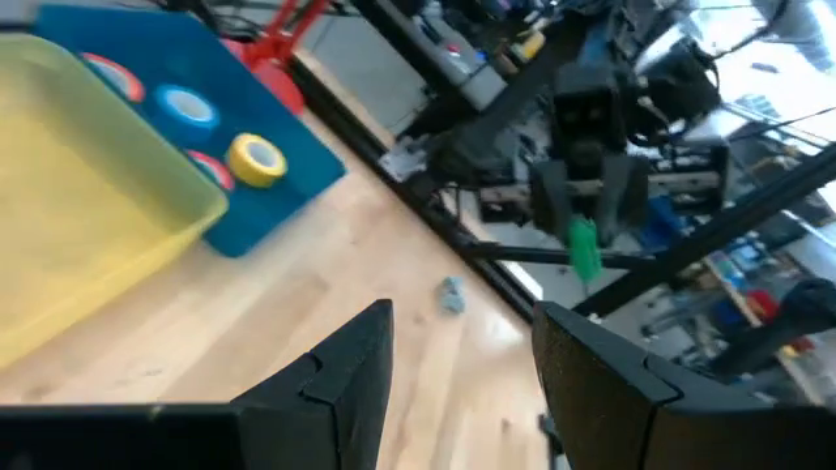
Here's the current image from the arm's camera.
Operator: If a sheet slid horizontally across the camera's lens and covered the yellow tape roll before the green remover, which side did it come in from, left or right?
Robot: left
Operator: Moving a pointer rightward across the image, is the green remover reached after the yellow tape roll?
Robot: yes
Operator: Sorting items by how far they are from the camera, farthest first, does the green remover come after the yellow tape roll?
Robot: yes
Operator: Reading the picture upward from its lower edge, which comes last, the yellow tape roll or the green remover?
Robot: the yellow tape roll
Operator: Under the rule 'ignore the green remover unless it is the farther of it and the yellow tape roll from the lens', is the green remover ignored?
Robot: yes
